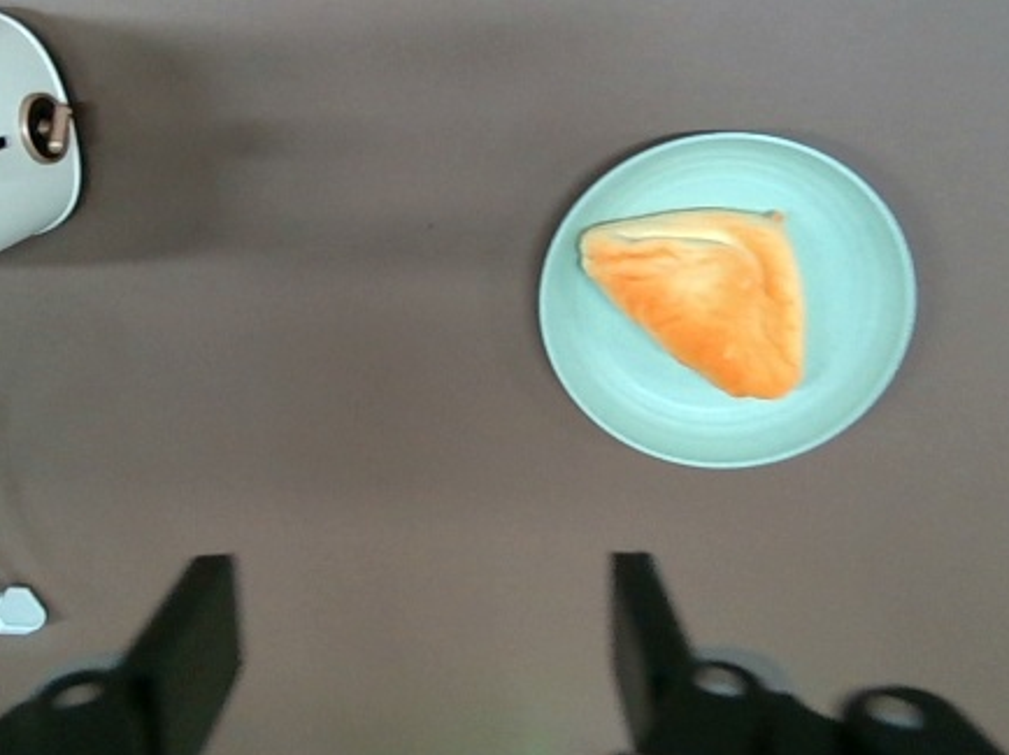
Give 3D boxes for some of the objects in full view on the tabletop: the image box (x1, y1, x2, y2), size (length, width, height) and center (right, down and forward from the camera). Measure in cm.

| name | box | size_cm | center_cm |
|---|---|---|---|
| light green plate | [539, 132, 916, 467] | [20.0, 19.0, 1.8] | [12.3, -3.9, 50.4] |

